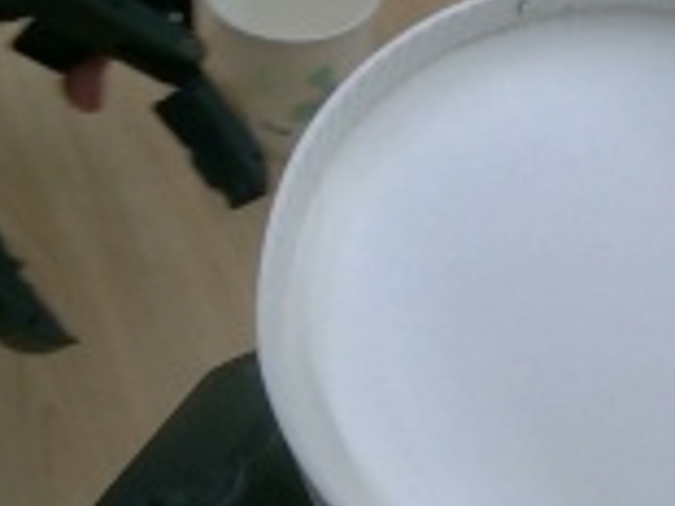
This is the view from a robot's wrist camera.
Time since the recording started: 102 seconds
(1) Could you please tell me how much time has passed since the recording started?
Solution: It has been 102 seconds since the recording started.
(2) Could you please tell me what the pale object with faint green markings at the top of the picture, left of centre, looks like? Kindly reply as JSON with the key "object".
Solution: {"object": "paper cup"}
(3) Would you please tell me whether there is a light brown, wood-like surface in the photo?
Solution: Yes, there is a light brown, wood-like surface in view.
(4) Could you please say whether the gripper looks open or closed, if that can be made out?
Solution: I'm sorry, but I can't tell for certain from this photo whether the gripper is open or closed.
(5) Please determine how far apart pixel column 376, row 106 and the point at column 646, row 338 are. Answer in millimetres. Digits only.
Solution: 30
